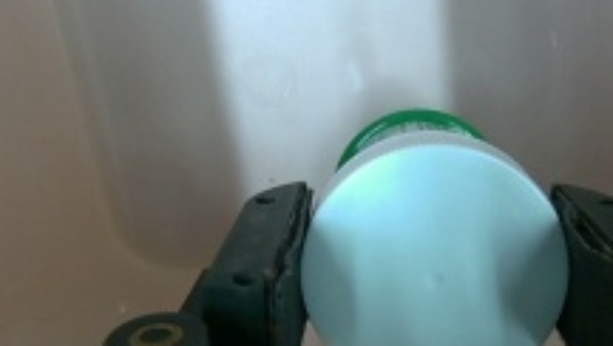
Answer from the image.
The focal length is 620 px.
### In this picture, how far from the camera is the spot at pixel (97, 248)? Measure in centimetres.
17.1 centimetres

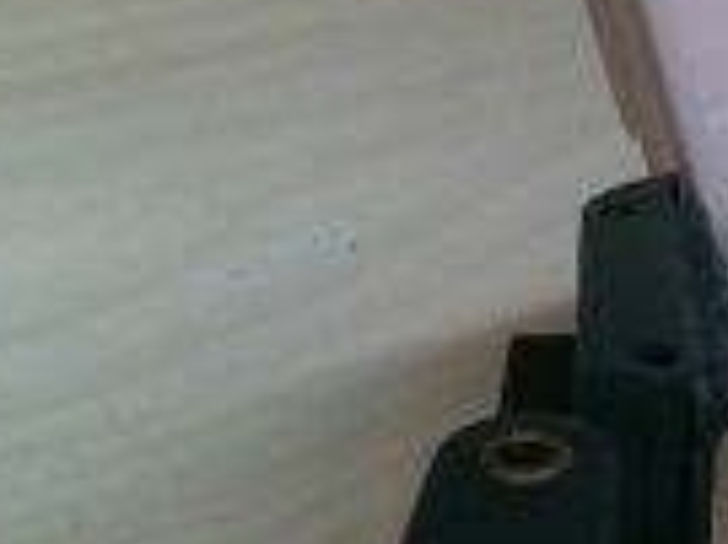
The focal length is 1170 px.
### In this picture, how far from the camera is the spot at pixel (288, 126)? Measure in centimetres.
25.3 centimetres

